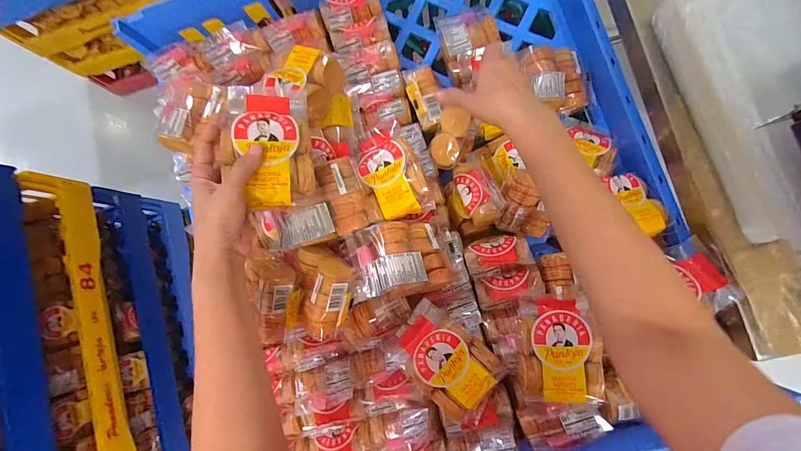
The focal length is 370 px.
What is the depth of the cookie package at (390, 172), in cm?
47.9
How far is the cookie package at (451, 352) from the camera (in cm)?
44.5
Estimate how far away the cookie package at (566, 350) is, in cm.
43.0
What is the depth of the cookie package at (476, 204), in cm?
52.9
